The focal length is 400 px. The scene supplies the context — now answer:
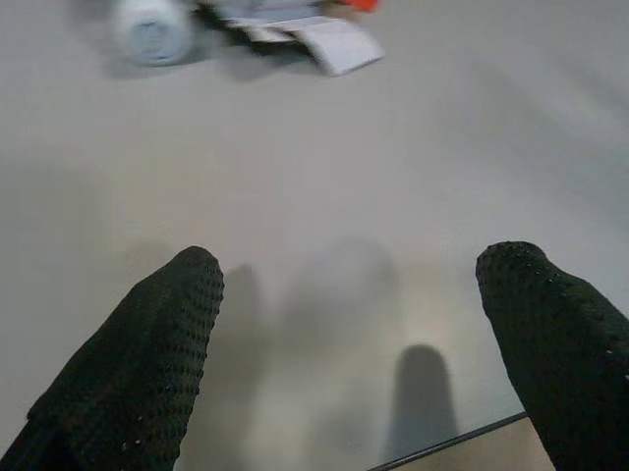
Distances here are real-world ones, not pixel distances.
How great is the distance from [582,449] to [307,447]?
59 millimetres

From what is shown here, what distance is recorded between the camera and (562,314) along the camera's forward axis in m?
0.07

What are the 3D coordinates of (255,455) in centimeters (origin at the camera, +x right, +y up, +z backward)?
(-1.5, -5.3, -9.4)

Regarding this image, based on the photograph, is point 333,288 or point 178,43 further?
point 178,43

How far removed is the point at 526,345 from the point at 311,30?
0.634ft

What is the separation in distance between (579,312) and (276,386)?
0.237ft

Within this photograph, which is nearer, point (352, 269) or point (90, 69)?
point (352, 269)

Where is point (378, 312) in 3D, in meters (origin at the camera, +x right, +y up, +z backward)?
(0.019, -0.025, -0.122)

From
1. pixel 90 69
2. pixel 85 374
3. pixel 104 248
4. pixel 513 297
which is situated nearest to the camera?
pixel 85 374

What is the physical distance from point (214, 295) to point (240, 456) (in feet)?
0.12

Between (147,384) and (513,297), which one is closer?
(147,384)

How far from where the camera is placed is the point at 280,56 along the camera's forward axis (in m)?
0.20

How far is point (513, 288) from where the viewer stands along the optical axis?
8.3 centimetres

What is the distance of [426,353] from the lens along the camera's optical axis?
115mm

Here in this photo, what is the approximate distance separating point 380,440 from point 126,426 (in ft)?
0.22

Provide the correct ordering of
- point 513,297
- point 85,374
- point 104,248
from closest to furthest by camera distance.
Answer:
1. point 85,374
2. point 513,297
3. point 104,248

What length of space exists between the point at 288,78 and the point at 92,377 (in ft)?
0.56

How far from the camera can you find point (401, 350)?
11.5 cm

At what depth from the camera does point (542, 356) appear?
0.238ft

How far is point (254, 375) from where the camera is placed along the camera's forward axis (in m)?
0.10

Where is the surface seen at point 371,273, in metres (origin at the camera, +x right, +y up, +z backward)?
(0.017, -0.014, -0.130)

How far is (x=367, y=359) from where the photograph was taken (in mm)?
113

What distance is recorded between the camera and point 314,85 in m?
0.19
